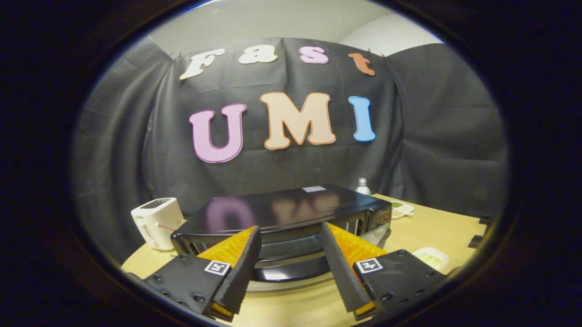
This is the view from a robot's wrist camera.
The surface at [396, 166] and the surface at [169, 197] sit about 141 centimetres from each other.
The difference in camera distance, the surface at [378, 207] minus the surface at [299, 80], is -47 centimetres.
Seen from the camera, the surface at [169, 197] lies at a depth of 57 centimetres.
